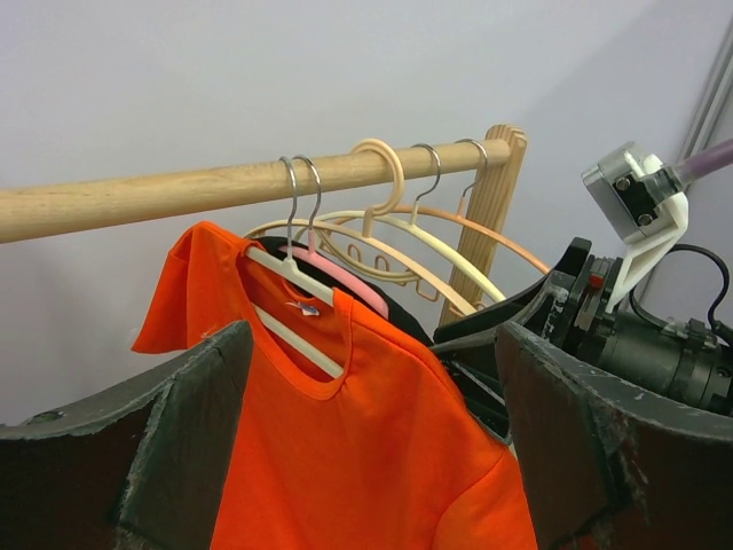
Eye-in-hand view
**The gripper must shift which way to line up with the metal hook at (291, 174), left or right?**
left

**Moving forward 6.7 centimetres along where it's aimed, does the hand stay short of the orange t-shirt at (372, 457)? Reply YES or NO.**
NO

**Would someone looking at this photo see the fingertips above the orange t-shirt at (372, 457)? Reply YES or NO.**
YES

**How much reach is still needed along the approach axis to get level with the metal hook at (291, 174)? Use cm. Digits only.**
18.3

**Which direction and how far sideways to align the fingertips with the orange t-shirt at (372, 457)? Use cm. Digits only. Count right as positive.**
-0.1

